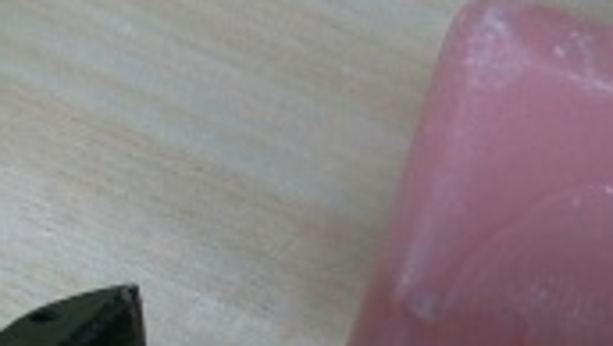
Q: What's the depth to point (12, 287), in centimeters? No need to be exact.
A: Roughly 14 cm from the viewpoint.
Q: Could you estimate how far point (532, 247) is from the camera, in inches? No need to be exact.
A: Roughly 3 in.
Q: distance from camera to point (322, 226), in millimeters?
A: 127 mm.
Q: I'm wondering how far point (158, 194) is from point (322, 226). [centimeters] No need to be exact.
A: Close to 3 cm.
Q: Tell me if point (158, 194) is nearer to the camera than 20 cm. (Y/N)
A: Y
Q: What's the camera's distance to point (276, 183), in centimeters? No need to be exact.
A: The camera is 13 cm from point (276, 183).
